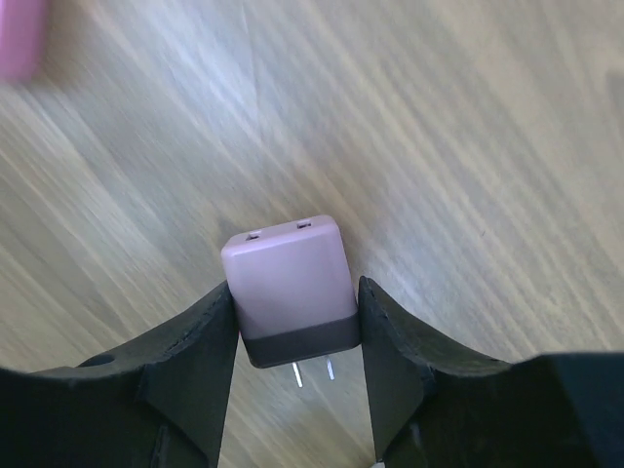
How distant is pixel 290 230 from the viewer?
12.8 centimetres

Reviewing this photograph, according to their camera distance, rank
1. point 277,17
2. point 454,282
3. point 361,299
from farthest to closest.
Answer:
1. point 454,282
2. point 277,17
3. point 361,299

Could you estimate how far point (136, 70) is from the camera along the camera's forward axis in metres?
0.161

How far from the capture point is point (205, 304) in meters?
0.113

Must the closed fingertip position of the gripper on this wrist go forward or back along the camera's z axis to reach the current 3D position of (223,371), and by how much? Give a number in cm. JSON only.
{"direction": "back", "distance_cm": 3.5}

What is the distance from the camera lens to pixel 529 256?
17.5 cm

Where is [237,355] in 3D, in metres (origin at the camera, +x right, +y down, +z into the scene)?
(-0.037, 0.057, 0.185)

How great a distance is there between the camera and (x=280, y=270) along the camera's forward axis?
124mm

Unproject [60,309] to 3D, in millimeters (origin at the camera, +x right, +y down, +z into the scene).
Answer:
(-120, 35, 181)

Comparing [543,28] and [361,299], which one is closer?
[361,299]

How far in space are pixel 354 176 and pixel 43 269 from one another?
150 millimetres

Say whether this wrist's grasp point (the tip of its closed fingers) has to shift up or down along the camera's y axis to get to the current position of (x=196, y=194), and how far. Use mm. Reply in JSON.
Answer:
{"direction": "up", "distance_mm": 38}

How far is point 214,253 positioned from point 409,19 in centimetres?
13.0

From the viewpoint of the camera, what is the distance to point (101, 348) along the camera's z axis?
18.4cm

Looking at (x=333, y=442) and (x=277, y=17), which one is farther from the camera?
(x=333, y=442)

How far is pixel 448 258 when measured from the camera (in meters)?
0.175

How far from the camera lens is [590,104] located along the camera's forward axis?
163 mm

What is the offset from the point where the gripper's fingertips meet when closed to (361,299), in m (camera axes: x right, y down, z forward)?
(0.021, 0.002, -0.020)

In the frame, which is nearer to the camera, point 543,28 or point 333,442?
point 543,28

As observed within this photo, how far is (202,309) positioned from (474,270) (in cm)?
12.5

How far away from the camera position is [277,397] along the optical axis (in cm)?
18.9

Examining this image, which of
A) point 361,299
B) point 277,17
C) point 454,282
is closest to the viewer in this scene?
point 361,299

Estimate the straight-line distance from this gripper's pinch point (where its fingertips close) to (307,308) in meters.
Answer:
0.024

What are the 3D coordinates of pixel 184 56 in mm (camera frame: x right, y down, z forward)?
(-54, -76, 160)

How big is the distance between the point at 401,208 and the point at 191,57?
11.0 cm

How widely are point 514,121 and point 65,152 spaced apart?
19.5 centimetres

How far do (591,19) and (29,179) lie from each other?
0.817ft
